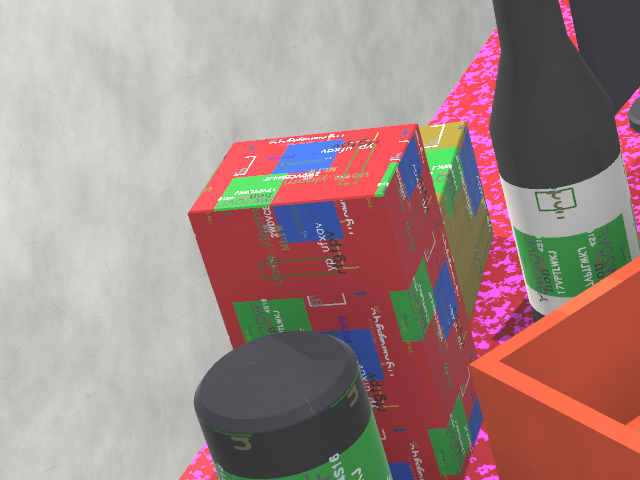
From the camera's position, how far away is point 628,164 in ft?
3.584

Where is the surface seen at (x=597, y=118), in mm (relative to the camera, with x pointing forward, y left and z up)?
(841, -130, 57)

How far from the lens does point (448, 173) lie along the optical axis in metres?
0.973

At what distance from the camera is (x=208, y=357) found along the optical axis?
1.387m

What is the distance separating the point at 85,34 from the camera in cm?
124.4

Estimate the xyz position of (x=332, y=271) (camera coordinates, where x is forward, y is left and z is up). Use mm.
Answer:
(813, -6, -14)

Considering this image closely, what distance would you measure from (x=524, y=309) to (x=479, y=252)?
0.054 metres

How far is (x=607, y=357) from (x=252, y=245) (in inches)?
6.96

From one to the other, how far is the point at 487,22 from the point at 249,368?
3.859 ft

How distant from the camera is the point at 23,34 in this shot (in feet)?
3.873

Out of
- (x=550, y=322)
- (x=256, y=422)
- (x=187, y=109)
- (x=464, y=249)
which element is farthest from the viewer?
(x=187, y=109)

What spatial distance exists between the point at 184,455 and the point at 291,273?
561 millimetres

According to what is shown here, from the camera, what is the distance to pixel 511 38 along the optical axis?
32.69 inches

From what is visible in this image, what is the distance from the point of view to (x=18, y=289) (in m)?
1.173

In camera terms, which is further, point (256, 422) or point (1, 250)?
point (1, 250)

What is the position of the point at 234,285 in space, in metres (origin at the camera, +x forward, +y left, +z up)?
(0.833, 0.040, -0.021)

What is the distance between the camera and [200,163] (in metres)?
1.379

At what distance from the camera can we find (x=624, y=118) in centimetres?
114.6

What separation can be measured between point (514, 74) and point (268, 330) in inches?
6.54

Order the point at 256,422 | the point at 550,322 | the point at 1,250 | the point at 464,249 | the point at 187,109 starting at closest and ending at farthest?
the point at 256,422 → the point at 550,322 → the point at 464,249 → the point at 1,250 → the point at 187,109

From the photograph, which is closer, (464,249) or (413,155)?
(413,155)

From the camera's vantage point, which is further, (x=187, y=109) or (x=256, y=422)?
(x=187, y=109)
